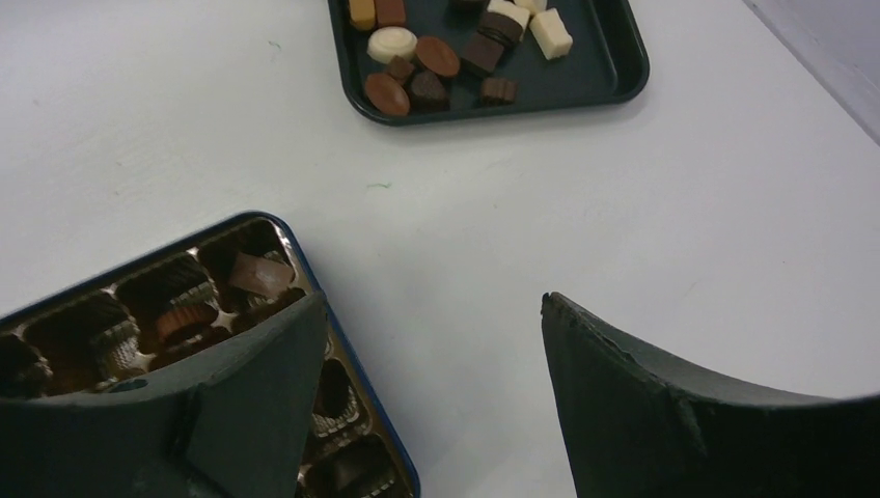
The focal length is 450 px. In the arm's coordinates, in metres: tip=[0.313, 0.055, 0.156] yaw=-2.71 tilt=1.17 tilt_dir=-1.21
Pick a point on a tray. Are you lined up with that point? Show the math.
Tray: pixel (597, 77)
Where the gripper would land if it went straight down: (396, 338)
Offset right in the image ≈ 0.157 m
Offset up in the image ≈ 0.211 m
Image right, in the arm's axes = (cos(yaw), sin(yaw)) = (cos(-2.71), sin(-2.71)) = (-0.908, -0.418)
Image up, in the arm's axes = (-sin(yaw), cos(yaw)) = (0.418, -0.908)
Move = offset right × image right + offset up × image up = 0.157 × (-0.908, -0.418) + 0.211 × (0.418, -0.908) = (-0.054, -0.257) m
New position = tip + move = (0.313, 0.055) + (-0.054, -0.257) = (0.259, -0.202) m
Length of the move = √((-0.054)² + (-0.257)²) = 0.263 m
Lined up (within 0.02 m)? 0.263 ≥ 0.02, so no
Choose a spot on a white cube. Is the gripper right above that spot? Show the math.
White cube: pixel (554, 38)
Where the gripper would land if it went straight down: (396, 338)
Offset right in the image ≈ 0.116 m
Offset up in the image ≈ 0.231 m
Image right, in the arm's axes = (cos(yaw), sin(yaw)) = (cos(-2.71), sin(-2.71)) = (-0.908, -0.418)
Image up, in the arm's axes = (-sin(yaw), cos(yaw)) = (0.418, -0.908)
Move = offset right × image right + offset up × image up = 0.116 × (-0.908, -0.418) + 0.231 × (0.418, -0.908) = (-0.009, -0.258) m
New position = tip + move = (0.313, 0.055) + (-0.009, -0.258) = (0.304, -0.203) m
Length of the move = √((-0.009)² + (-0.258)²) = 0.258 m
Lined up (within 0.02 m)? 0.258 ≥ 0.02, so no
